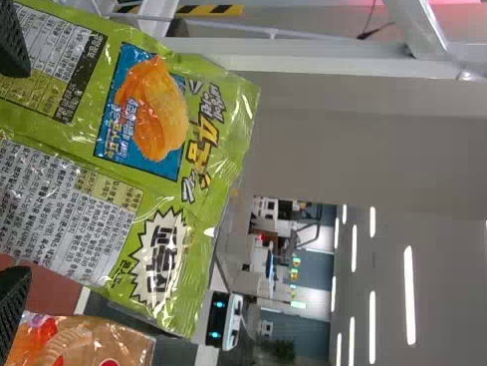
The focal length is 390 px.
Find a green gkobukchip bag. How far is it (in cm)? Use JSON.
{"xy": [92, 168], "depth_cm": 19.6}
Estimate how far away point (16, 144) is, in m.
0.18
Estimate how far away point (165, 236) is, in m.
0.21
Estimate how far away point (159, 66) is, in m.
0.23
